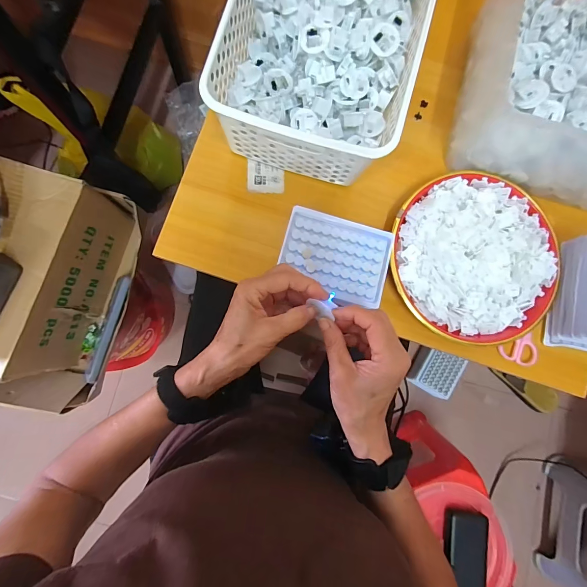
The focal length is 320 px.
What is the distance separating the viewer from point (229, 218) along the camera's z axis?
1.392 ft

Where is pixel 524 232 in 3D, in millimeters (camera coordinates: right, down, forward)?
(290, -78, 413)

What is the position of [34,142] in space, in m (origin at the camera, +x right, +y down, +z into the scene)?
(-0.650, -0.379, 0.798)

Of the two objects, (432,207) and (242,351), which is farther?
(432,207)

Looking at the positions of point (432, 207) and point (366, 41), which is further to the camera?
point (432, 207)

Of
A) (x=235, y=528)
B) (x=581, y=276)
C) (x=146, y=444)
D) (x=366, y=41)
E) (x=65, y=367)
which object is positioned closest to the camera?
(x=235, y=528)

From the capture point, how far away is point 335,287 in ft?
1.27

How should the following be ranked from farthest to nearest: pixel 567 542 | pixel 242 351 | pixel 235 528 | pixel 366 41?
pixel 567 542 > pixel 366 41 > pixel 242 351 > pixel 235 528

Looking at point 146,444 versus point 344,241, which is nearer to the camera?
point 146,444

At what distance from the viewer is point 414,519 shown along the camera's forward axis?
0.30 meters

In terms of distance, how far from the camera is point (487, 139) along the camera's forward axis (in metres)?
0.40

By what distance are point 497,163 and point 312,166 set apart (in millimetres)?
238

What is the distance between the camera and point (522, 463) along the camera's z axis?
0.92 meters

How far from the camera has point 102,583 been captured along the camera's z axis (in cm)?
17.2

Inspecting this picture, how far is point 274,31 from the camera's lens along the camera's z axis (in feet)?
1.25

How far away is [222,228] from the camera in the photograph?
1.387ft

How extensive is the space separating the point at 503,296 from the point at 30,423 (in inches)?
50.60

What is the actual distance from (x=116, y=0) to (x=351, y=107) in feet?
3.06

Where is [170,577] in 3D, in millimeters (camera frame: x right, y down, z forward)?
(-67, 154, 174)

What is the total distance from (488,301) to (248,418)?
341 millimetres

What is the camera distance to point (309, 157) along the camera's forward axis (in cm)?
37.3

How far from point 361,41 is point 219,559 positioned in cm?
47.7

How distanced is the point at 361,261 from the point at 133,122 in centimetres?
69.0
